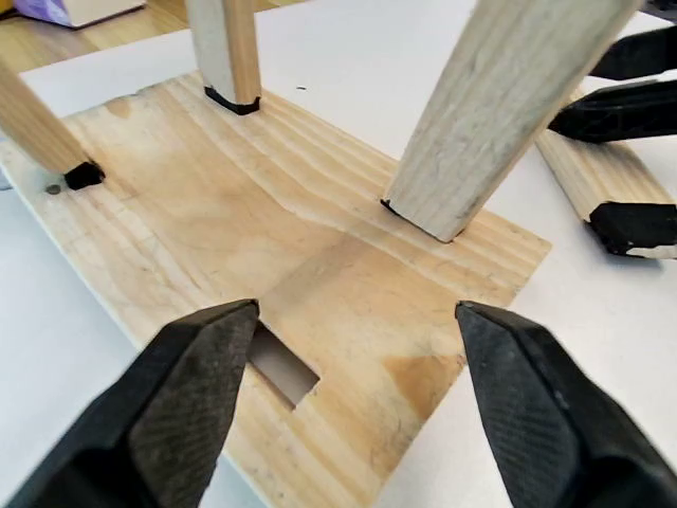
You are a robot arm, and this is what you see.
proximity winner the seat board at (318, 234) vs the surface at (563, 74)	The surface at (563, 74)
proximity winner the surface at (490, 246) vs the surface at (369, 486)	The surface at (369, 486)
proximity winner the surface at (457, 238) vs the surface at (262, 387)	The surface at (262, 387)
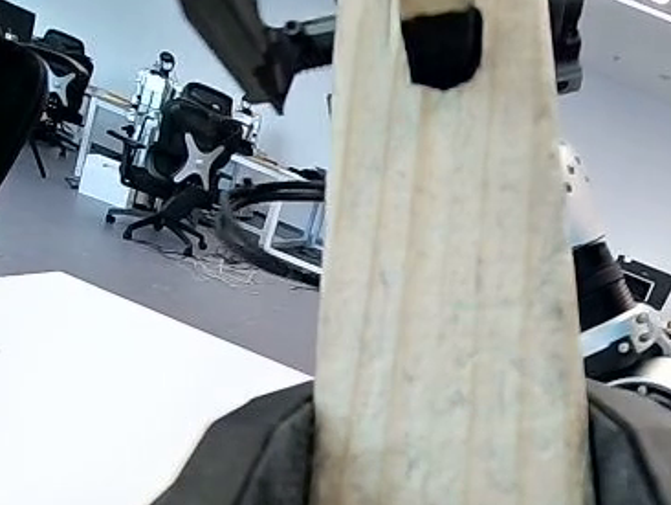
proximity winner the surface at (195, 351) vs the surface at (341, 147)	The surface at (341, 147)
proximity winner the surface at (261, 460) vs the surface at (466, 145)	The surface at (261, 460)
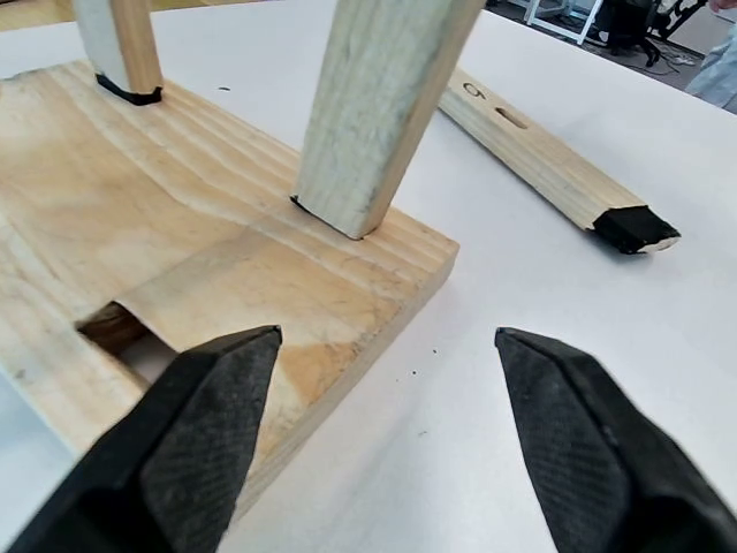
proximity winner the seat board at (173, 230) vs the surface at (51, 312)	The surface at (51, 312)
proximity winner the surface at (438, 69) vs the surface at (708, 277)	The surface at (438, 69)
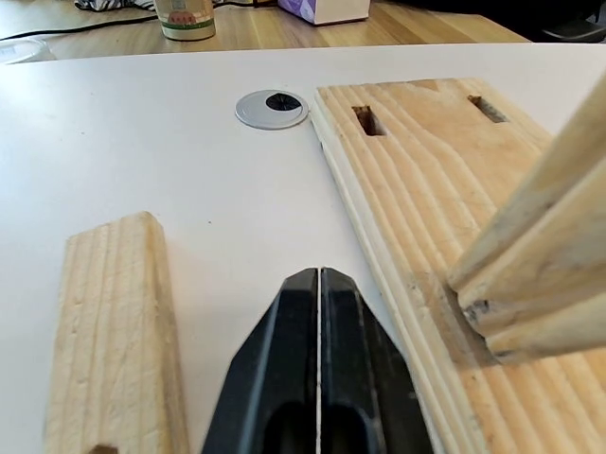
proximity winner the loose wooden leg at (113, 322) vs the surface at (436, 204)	The loose wooden leg at (113, 322)
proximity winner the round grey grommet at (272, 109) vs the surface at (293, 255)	The surface at (293, 255)
